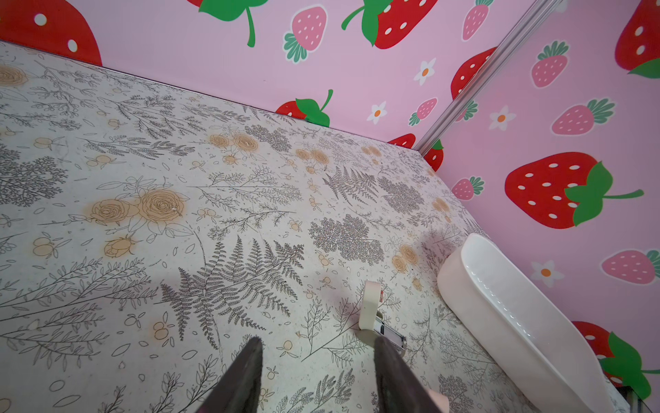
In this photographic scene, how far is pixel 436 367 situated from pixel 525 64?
0.753 metres

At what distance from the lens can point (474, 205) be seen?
2.325 feet

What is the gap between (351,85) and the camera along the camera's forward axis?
54.9 centimetres

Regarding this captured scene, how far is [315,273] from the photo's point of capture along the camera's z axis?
28.8 cm

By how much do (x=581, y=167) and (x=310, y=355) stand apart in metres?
0.722

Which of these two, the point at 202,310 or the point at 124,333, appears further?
the point at 202,310

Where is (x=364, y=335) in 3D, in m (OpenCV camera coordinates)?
(0.048, 0.122, 0.253)

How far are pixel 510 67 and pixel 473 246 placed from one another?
1.765ft

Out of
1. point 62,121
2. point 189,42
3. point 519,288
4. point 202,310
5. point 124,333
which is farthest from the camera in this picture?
point 519,288

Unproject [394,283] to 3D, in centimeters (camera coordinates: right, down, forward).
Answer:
(10.9, 9.3, 34.3)

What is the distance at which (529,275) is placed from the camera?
0.609m

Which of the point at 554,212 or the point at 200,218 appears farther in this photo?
the point at 554,212

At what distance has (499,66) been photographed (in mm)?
653

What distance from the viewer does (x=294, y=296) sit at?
256 millimetres

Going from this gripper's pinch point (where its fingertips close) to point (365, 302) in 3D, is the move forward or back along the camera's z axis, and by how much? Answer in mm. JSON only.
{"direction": "forward", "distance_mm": 129}

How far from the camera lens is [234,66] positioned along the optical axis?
424 millimetres

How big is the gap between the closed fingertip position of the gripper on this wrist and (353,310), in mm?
200

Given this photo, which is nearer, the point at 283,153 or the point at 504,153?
the point at 283,153

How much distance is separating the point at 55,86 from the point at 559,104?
0.947 meters

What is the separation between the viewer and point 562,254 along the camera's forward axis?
1.832 ft

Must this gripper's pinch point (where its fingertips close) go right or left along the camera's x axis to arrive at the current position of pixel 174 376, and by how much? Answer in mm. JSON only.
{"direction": "left", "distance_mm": 109}

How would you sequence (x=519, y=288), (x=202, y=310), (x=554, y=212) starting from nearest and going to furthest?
(x=202, y=310) < (x=519, y=288) < (x=554, y=212)

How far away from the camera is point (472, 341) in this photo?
13.61 inches

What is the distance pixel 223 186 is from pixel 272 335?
0.182 m

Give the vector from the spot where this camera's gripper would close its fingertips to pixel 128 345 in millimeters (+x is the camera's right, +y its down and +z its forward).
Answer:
(-142, 39, 77)

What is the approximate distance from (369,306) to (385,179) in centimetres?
36.7

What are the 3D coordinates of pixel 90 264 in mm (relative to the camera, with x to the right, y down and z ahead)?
(-189, 37, 189)
